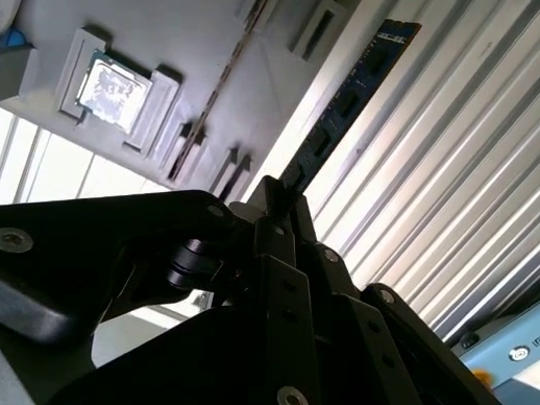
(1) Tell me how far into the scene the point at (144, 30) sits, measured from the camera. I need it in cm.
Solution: Roughly 25.0 cm.
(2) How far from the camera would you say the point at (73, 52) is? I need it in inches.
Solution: Estimated at 9.6 in.
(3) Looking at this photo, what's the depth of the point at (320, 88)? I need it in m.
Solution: It's about 0.276 m away.
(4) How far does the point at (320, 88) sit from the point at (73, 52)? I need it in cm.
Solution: Approximately 15.4 cm.
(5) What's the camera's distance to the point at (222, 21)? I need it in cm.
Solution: I'd estimate 24.9 cm.
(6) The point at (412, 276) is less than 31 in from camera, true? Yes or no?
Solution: Yes.
